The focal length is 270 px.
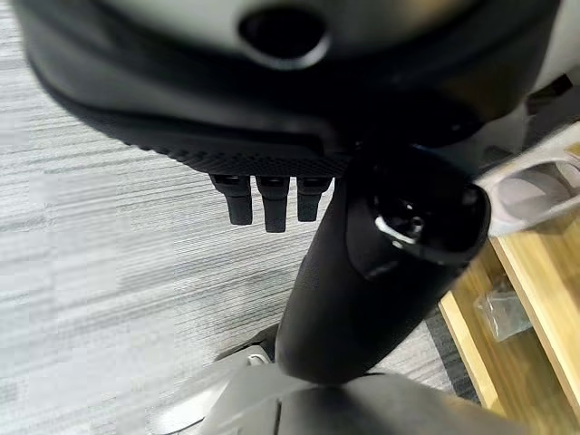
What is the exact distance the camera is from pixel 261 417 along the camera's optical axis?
3.27 inches

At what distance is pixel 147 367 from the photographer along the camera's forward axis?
514mm

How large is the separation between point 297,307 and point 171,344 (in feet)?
1.805

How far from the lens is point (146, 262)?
55.3 cm

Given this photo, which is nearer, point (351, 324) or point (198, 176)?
point (351, 324)

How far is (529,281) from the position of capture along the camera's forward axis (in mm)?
361

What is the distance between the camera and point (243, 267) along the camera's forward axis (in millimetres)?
581

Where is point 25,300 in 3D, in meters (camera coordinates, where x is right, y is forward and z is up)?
(-0.513, 0.502, -0.133)

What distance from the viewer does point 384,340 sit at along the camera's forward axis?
68 mm

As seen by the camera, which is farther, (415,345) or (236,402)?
(415,345)

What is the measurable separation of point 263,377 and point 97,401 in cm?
49.9

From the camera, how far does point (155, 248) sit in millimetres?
561

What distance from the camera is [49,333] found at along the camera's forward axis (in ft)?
1.634

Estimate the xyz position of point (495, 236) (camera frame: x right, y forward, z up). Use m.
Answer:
(0.262, 0.375, -0.010)

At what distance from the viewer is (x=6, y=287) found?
0.501m

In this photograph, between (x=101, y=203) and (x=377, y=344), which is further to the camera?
(x=101, y=203)

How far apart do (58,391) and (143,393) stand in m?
0.143

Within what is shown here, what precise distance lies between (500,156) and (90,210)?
2.253 feet

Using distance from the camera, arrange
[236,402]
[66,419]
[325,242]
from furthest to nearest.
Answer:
1. [66,419]
2. [236,402]
3. [325,242]

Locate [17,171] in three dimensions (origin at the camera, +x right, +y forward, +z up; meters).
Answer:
(-0.573, 0.544, 0.114)

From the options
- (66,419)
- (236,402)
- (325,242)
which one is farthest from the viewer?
(66,419)

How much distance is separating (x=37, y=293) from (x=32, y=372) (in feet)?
0.458

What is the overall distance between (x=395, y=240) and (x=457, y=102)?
0.028m
